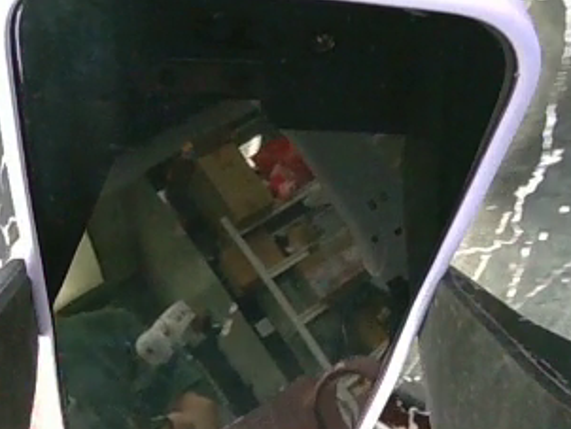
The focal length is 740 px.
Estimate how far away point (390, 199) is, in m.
0.120
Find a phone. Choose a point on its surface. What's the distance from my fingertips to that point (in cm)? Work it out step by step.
Where the fingertips would meet: at (235, 270), depth ≈ 14.9 cm
Phone: at (259, 127), depth ≈ 10.9 cm
Forward = object depth − fingertip depth = 10.9 − 14.9 = -4.0 cm
Right of the fingertips ≈ 0.4 cm
Down from the fingertips ≈ -2.6 cm
Total distance = √(forward² + right² + down²) = √((-4.0)² + 0.4² + (-2.6)²) = 4.8 cm
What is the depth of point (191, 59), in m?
0.100
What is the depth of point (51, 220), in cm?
12.0
